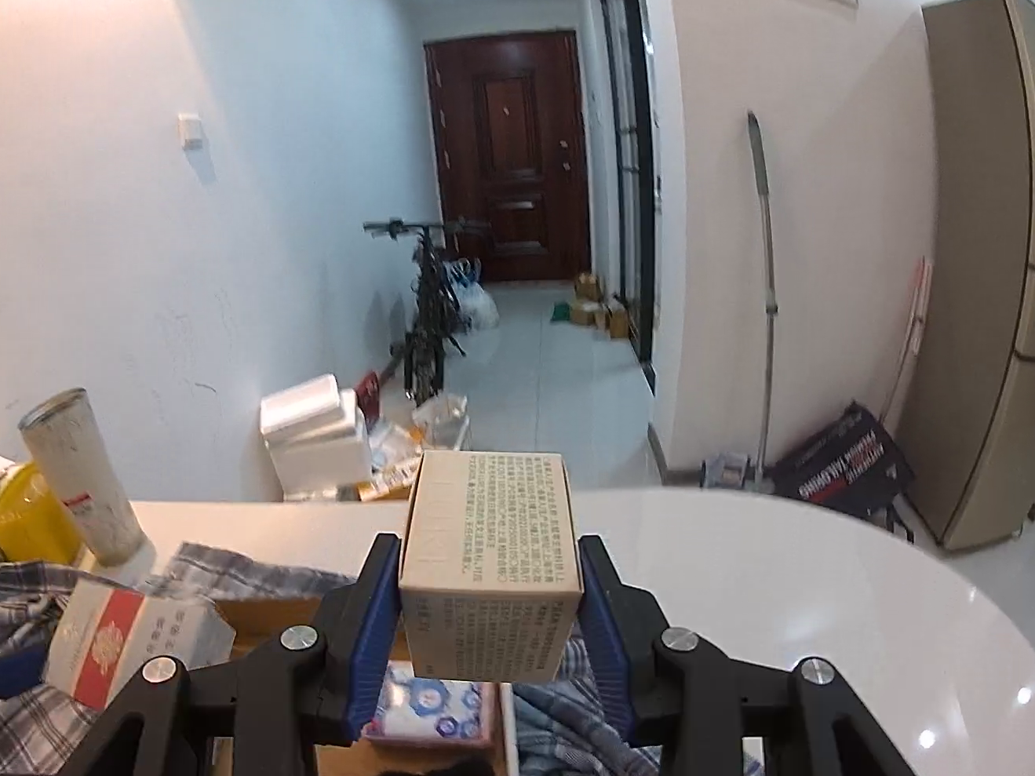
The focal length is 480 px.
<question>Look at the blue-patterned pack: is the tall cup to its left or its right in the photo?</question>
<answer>Left</answer>
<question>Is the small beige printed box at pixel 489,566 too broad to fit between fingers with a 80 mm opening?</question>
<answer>No</answer>
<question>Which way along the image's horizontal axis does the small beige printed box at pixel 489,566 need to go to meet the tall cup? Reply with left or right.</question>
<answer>Left</answer>
